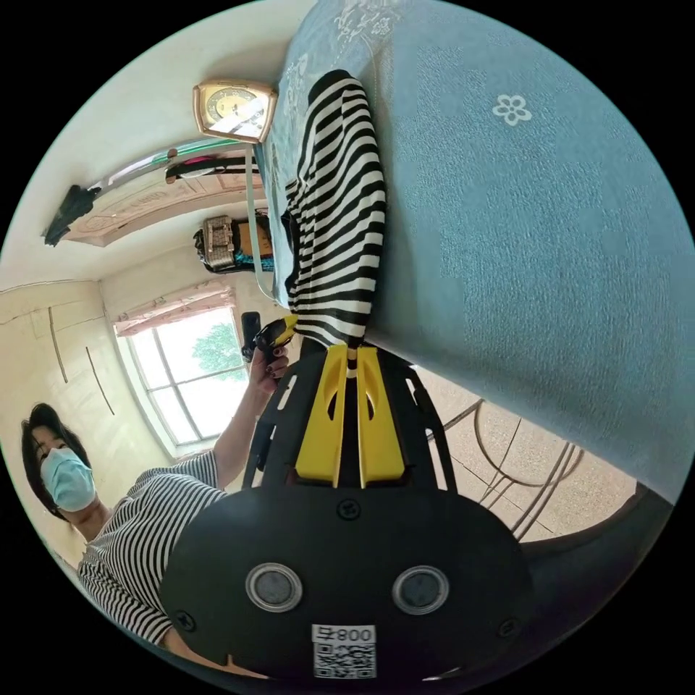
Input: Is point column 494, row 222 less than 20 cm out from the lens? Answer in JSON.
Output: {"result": true}
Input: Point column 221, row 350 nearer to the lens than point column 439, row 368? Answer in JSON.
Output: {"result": false}
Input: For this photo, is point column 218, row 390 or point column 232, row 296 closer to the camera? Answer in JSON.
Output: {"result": "point column 232, row 296"}
